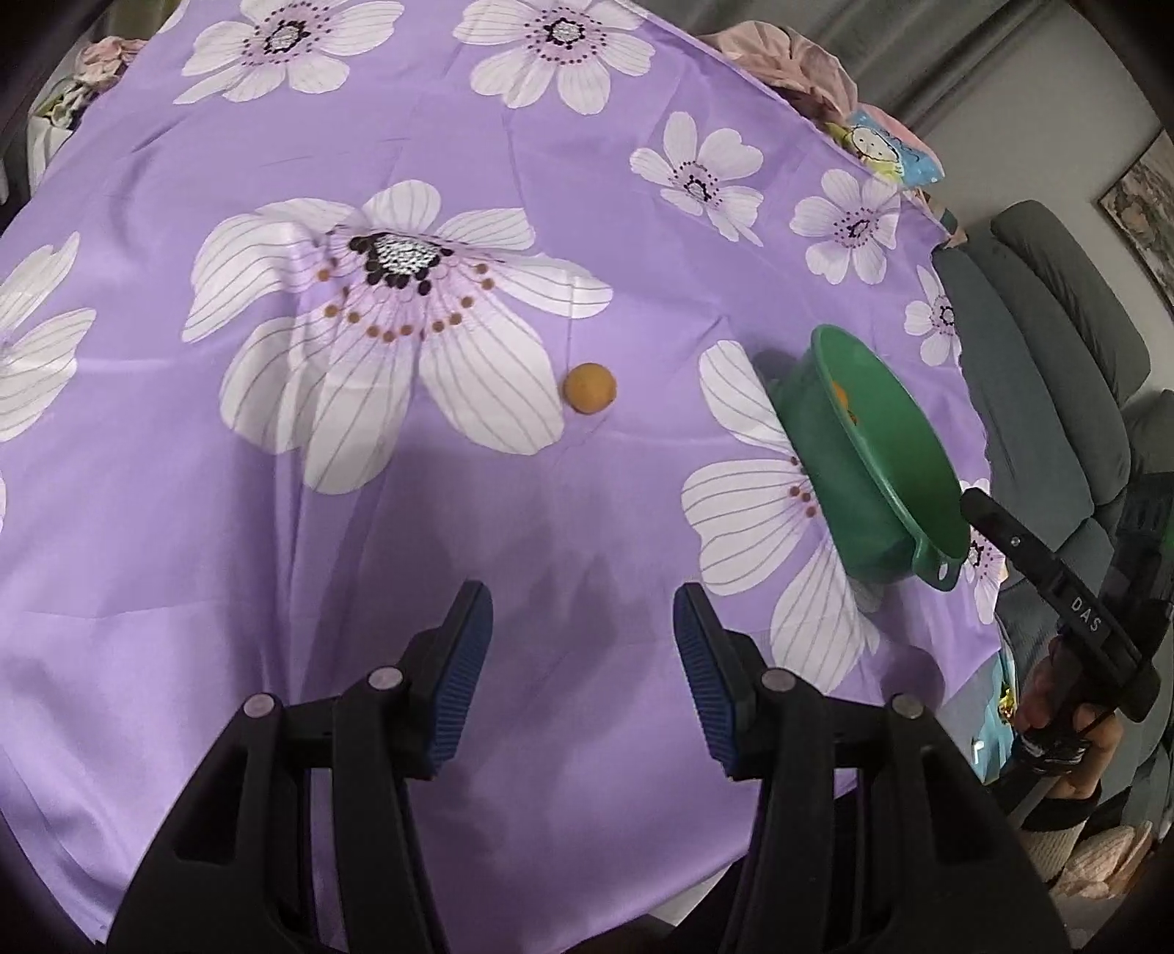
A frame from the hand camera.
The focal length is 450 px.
**Say right or left: which way should the green bowl located at (x=866, y=508) move to be centred horizontally in this photo?**
left

**Seen from the wrist camera, is moving the small yellow round fruit located at (x=588, y=389) toward the green bowl located at (x=866, y=508) a move to the right or to the left?**
right

**is a 47 millimeters opening between the fingers wide enough for the small yellow round fruit located at (x=588, y=389)?**
yes

